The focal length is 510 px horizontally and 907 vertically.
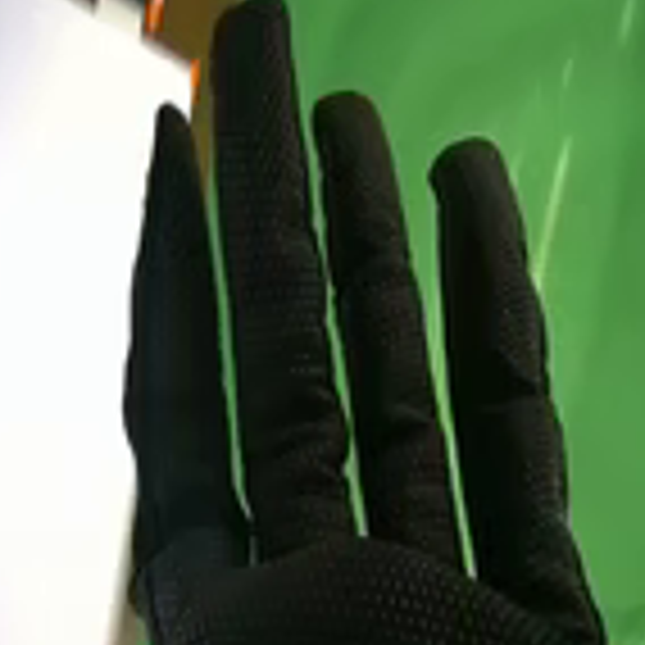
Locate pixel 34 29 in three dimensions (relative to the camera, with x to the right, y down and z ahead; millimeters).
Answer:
(-123, -70, 230)

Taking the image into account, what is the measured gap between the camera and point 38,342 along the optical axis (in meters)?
0.265

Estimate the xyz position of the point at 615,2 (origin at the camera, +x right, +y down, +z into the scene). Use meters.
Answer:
(0.665, -0.409, 1.123)

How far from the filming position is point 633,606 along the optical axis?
1.217 m

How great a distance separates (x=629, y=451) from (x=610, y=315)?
0.199 m

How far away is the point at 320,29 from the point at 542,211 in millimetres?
583

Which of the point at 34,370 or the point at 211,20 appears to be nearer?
the point at 34,370

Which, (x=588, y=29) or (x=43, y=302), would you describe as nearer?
(x=43, y=302)

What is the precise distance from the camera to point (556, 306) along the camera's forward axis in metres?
1.195

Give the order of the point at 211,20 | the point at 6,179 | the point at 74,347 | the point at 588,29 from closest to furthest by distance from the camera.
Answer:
1. the point at 6,179
2. the point at 74,347
3. the point at 211,20
4. the point at 588,29

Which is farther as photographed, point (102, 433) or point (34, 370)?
point (102, 433)

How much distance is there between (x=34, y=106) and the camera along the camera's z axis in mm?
236

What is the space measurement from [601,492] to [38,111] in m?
1.308

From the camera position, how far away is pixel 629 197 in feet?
3.777

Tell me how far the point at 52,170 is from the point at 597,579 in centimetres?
134.2

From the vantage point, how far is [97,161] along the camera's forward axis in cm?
28.9

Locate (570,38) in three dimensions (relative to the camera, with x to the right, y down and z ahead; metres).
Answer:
(0.570, -0.368, 1.148)

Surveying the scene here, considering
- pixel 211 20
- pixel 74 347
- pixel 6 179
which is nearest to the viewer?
pixel 6 179

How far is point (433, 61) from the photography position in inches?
47.37

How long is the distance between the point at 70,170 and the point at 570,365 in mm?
1188

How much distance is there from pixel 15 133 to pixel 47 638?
7.33 inches

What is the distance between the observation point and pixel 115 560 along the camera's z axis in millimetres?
399

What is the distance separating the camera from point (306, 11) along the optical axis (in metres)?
1.239
